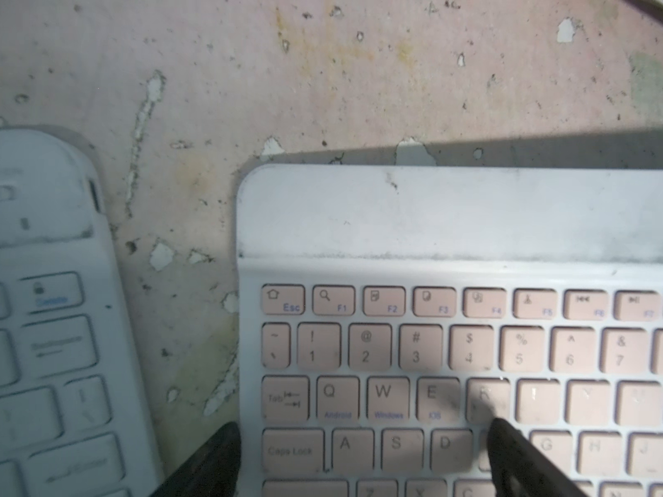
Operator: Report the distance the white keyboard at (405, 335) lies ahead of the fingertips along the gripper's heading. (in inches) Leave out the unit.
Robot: 0.2
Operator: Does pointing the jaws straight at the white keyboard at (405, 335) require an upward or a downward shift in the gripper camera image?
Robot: up
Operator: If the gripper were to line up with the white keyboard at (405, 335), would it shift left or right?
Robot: right
